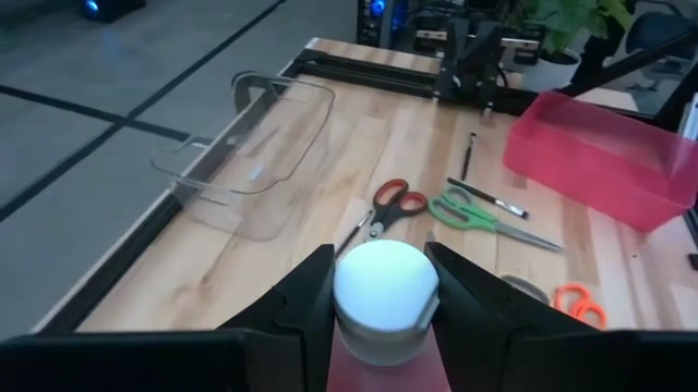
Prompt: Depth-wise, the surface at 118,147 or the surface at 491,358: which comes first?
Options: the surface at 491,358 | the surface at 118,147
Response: the surface at 491,358

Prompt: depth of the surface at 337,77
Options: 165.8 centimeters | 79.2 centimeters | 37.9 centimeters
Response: 79.2 centimeters

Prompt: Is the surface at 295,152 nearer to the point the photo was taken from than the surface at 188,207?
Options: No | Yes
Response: No

